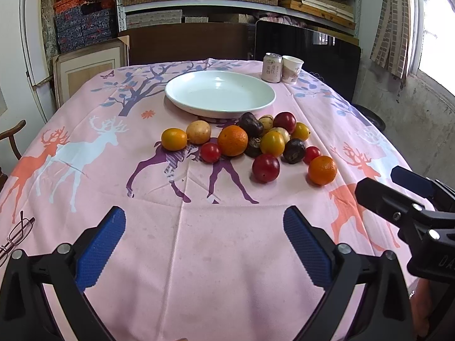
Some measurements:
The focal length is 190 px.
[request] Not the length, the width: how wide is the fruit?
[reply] 1.5in.
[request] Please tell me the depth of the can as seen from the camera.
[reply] 20.9in.
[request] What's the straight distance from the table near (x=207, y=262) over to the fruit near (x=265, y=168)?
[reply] 5.4in.
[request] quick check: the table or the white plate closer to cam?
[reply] The table.
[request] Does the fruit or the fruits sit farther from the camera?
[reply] The fruits.
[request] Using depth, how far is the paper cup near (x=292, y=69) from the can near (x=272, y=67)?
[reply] 2.7in.
